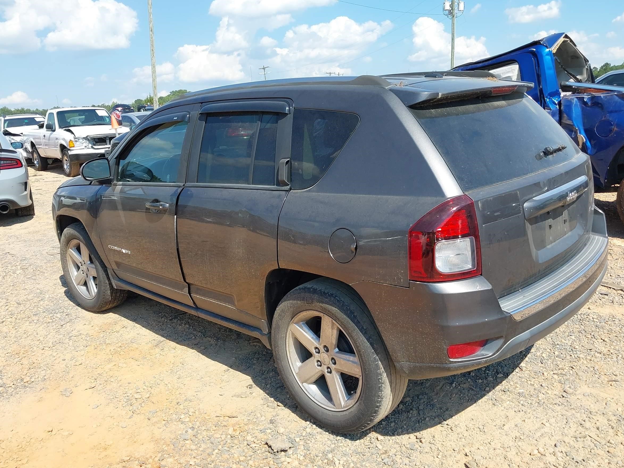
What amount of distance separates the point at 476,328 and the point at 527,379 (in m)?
1.20

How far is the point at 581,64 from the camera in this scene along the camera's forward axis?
8082mm

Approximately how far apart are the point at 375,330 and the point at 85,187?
316 centimetres

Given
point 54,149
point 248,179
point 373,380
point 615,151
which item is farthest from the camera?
point 54,149

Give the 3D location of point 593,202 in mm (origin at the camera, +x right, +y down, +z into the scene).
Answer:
(1798, -202, 3291)

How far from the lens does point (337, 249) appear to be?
8.33 ft

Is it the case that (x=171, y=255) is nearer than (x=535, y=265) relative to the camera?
No

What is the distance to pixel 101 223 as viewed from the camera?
4.30 metres

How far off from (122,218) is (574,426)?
3.33 meters

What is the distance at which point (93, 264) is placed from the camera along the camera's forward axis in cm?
470

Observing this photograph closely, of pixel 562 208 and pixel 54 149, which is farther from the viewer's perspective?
pixel 54 149

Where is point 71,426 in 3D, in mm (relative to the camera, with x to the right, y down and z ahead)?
(-1439, 1154, 3124)

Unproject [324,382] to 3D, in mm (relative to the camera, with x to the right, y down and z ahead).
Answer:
(74, 860, 2993)

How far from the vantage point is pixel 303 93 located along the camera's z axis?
9.68ft

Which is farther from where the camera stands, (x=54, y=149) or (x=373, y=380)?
(x=54, y=149)

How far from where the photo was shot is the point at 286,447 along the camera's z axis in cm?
277

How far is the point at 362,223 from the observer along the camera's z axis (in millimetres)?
2460

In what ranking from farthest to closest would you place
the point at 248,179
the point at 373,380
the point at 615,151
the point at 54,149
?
the point at 54,149, the point at 615,151, the point at 248,179, the point at 373,380

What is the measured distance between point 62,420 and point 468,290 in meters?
2.56

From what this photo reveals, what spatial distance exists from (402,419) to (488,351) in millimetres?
833

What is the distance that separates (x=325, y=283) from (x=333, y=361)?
43cm

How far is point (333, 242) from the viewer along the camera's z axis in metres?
2.56

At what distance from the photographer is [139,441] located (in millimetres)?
2930
